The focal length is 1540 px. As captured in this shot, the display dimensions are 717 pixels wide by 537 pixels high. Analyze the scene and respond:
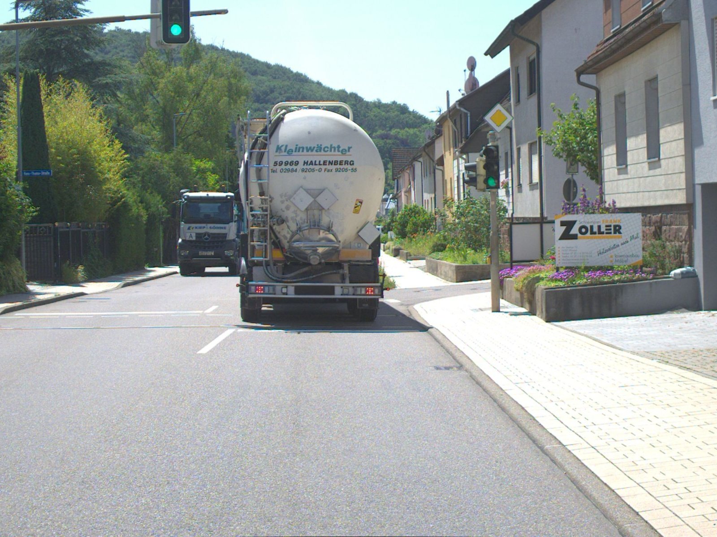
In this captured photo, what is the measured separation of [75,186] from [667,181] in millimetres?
28229

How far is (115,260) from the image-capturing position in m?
55.3

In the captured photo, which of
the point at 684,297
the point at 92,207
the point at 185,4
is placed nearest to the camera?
the point at 684,297

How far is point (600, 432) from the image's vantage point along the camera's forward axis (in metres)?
11.5

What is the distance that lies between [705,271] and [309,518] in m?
18.7

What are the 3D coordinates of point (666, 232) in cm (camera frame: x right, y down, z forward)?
(586, -69, 2930)

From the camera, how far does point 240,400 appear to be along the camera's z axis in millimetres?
14337

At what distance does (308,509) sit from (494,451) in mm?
2569

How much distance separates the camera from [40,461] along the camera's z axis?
10.4 metres

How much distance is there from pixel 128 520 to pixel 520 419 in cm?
528

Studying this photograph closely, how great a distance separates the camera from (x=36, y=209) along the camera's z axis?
4089 cm

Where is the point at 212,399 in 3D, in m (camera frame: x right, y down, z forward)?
(-1.37, 1.22, 14.38)

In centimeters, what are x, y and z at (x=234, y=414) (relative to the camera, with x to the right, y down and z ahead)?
(-107, 125, 1321)

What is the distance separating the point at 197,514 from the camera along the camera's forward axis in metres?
8.49

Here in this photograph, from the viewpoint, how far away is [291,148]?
2576 centimetres

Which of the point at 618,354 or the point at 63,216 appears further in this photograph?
the point at 63,216

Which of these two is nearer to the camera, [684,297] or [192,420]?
[192,420]

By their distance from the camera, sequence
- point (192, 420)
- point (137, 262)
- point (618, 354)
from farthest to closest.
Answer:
point (137, 262) → point (618, 354) → point (192, 420)

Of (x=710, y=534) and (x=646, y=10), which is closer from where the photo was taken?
(x=710, y=534)

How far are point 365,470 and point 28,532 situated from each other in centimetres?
291

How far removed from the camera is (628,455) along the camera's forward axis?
10267 millimetres

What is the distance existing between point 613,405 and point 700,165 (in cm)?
1390

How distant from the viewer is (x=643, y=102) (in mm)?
31119
